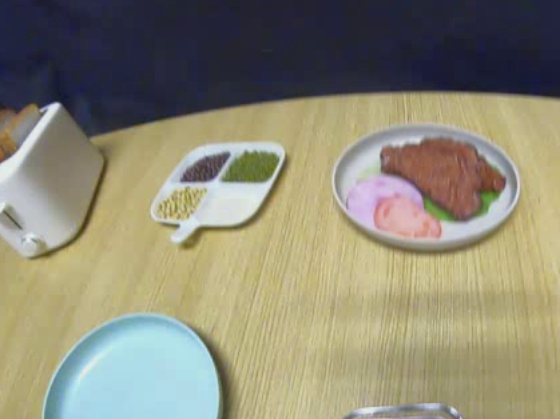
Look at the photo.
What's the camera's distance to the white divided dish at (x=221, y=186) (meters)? 0.557 m
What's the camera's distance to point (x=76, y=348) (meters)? 0.398 m
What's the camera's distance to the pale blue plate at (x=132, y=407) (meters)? 0.355 m
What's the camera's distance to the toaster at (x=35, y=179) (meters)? 0.522 m
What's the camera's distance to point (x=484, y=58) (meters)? 0.628 m
